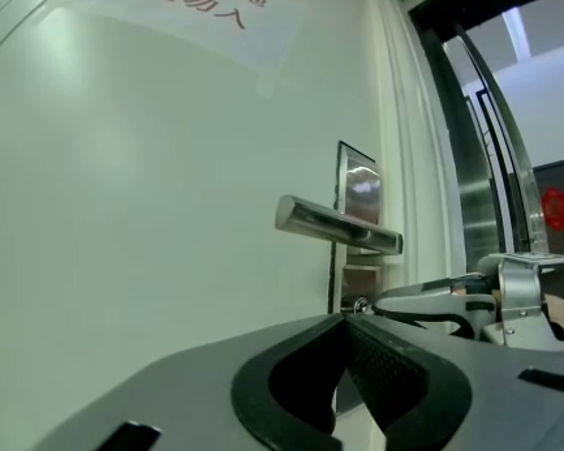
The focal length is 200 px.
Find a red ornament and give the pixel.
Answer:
[556,210]

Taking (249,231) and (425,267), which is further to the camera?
(425,267)

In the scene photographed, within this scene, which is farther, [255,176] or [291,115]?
[291,115]

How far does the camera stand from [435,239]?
22.8 centimetres

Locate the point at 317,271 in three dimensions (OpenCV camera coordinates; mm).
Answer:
(34, 47, 192)

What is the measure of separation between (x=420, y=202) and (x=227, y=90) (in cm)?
28.0

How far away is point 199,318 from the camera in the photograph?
0.145 m

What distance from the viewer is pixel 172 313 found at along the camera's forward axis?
13.8 centimetres

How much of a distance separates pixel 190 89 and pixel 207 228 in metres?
0.130

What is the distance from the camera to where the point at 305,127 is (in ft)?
0.697

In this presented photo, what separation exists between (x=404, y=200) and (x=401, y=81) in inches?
10.75

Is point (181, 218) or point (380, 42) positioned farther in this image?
point (380, 42)

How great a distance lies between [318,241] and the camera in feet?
0.649

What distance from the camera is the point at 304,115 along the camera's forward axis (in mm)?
214

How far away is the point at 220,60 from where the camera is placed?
0.580ft

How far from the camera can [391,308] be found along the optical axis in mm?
153

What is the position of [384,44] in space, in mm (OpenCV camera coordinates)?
(208, -428, 315)

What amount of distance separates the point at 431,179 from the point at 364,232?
222 mm
